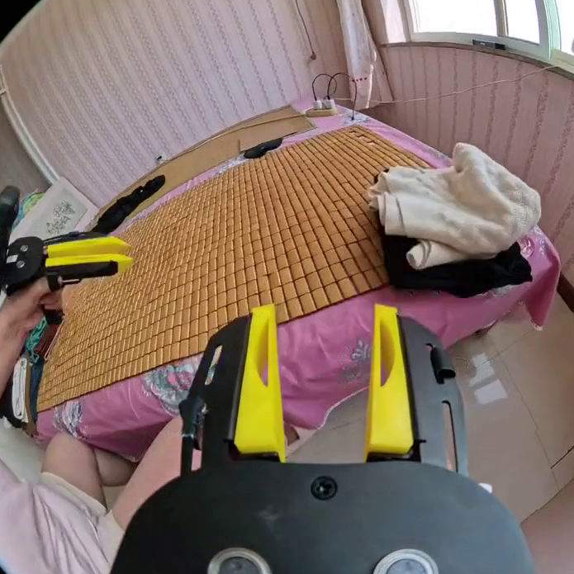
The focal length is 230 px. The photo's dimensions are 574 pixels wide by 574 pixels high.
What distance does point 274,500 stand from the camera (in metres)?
0.039

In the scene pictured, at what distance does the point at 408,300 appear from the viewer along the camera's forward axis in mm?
360

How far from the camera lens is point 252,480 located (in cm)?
4.3

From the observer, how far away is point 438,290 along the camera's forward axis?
1.099 feet

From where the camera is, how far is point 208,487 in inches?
1.65

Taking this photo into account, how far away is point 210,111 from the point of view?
1.464 metres

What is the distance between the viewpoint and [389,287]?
378 mm

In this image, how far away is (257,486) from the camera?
42mm

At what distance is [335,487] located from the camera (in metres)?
0.040

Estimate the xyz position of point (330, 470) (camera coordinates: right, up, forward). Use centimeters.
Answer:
(0.9, -4.3, 4.3)

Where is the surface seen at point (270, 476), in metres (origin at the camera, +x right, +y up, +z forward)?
(-0.006, -0.045, 0.044)

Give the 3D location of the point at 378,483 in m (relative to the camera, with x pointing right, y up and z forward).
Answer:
(0.019, -0.045, 0.038)
